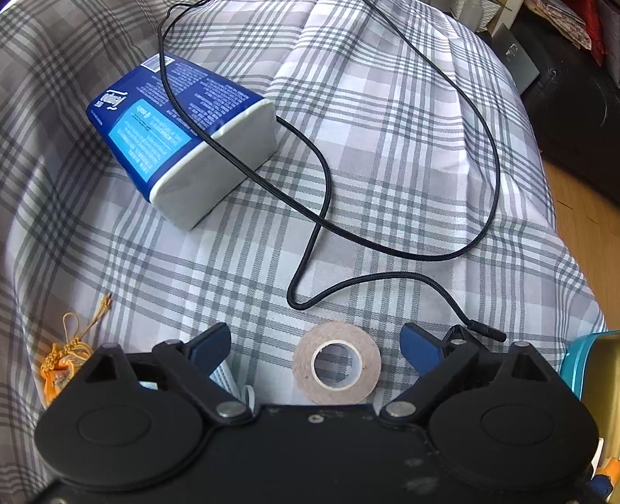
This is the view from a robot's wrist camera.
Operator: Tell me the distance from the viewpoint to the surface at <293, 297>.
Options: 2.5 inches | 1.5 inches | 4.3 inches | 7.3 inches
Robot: 7.3 inches
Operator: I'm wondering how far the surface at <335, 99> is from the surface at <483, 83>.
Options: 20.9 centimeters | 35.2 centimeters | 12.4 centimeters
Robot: 20.9 centimeters
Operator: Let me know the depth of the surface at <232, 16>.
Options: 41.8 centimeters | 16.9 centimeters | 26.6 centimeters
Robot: 26.6 centimeters
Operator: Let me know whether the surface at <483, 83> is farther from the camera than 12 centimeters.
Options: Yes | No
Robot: Yes
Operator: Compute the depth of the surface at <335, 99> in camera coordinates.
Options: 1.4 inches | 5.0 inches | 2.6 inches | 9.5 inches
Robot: 9.5 inches
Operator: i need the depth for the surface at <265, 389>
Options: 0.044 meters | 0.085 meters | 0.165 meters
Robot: 0.165 meters
